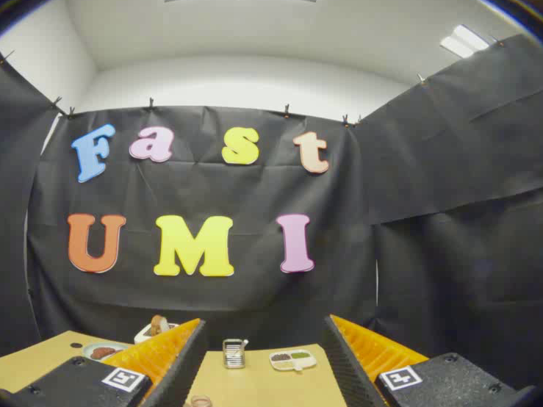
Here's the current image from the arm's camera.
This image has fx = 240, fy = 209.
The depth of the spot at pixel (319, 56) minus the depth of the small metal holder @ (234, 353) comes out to 130 centimeters.
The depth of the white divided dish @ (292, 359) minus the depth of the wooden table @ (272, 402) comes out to 25 centimeters.
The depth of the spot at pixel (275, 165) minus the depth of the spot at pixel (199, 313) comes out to 40 centimeters.
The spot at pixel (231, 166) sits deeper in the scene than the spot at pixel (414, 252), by 31 centimeters.
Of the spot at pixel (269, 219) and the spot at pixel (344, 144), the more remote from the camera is the spot at pixel (344, 144).
